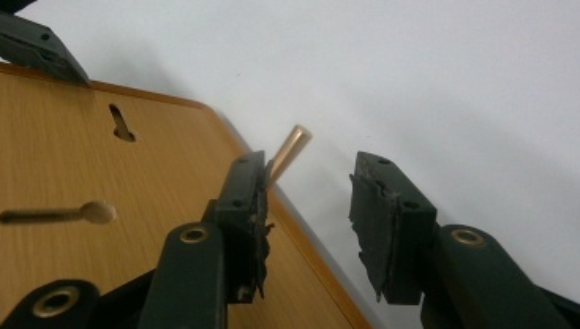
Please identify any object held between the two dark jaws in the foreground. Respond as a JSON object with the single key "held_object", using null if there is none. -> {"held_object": null}
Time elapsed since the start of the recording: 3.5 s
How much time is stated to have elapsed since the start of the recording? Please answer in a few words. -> 3.5 seconds
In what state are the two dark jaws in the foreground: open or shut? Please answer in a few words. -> They are open.
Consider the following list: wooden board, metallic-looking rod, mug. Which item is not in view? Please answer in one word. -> Mug
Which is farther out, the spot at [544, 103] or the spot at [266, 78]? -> the spot at [266, 78]
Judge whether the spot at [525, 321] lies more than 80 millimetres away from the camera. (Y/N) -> N
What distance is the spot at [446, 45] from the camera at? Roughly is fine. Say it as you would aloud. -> one hundred ninety-seven millimetres
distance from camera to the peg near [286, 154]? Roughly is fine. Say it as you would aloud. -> one hundred seventy-eight millimetres
